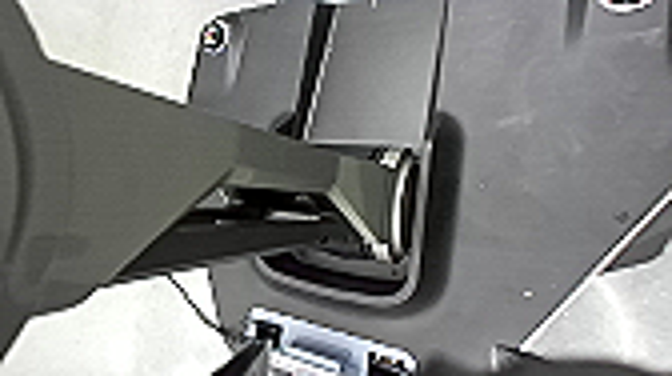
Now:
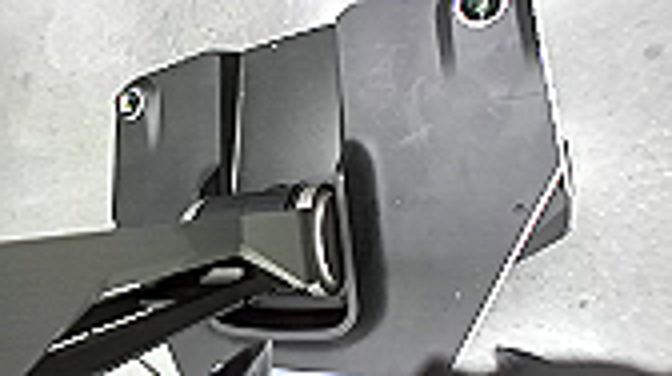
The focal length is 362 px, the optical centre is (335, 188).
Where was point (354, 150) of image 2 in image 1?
[444, 122]
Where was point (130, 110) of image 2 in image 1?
[213, 42]
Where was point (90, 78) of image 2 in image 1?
[171, 11]
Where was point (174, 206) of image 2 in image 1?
hidden
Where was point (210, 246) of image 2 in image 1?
[311, 173]
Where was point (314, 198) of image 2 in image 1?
[398, 160]
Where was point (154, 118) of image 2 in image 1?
[236, 54]
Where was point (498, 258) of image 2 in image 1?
[584, 263]
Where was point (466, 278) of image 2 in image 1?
[541, 276]
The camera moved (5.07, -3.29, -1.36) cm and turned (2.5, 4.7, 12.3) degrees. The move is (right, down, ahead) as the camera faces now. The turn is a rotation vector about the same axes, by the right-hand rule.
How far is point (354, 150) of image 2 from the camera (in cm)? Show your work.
Same point in image 1: (444, 122)
Lens distortion: small
Corrected for the turn = (444, 122) rotated by (-2.5, -4.7, -12.3) degrees = (397, 121)
Shift in x = 397 − 354 = 43 px
Pixels from centre = 397 − 335 = 62 px
Depth = (focal length × move right − pixels from centre × move ahead) ÷ shift = (362 × 5.07 − 62 × (-1.36)) ÷ 43 = (1835.34 − (-84.32)) ÷ 43 = 1919.66 ÷ 43 = 44.6 cm
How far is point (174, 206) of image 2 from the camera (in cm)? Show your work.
Same point in image 1: hidden, so can't triangulate
Estimated depth ≈ 55.8 cm
